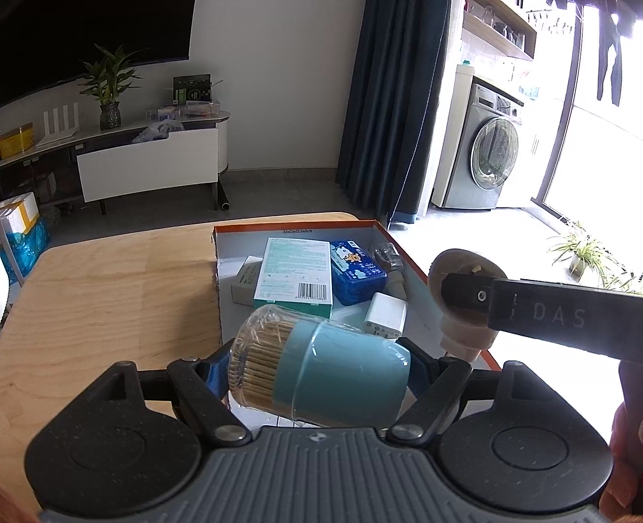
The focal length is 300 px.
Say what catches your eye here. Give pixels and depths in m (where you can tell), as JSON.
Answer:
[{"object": "small flat box", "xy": [245, 280], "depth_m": 0.308}, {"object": "orange-rimmed box", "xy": [406, 258], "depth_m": 0.352}, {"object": "blue tissue pack", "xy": [356, 272], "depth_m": 0.331}, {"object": "white charger", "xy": [386, 316], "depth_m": 0.290}, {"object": "clear toothpick jar", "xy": [318, 372]}, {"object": "teal-and-white carton", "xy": [295, 278], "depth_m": 0.274}]

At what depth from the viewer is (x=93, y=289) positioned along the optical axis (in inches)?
11.74

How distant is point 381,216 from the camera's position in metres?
1.379

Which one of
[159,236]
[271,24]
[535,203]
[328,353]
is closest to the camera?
[328,353]

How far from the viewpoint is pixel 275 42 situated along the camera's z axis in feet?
3.772

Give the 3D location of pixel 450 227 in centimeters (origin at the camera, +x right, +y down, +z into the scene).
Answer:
(69.5, -25.5, 148.3)

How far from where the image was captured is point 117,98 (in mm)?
923

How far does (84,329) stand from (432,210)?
1699 millimetres

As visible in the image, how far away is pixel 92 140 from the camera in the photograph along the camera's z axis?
859 mm

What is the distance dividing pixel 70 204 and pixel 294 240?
1.516 meters

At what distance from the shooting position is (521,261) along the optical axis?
1.351 metres

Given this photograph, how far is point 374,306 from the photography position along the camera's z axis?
0.983ft

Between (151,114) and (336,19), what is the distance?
104.1 cm

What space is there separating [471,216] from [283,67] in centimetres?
138.4

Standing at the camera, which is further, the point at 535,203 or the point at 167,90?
the point at 535,203

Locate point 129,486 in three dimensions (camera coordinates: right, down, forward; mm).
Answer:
(-35, 39, 37)

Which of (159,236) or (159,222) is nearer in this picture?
(159,236)

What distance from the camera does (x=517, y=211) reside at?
2004 millimetres
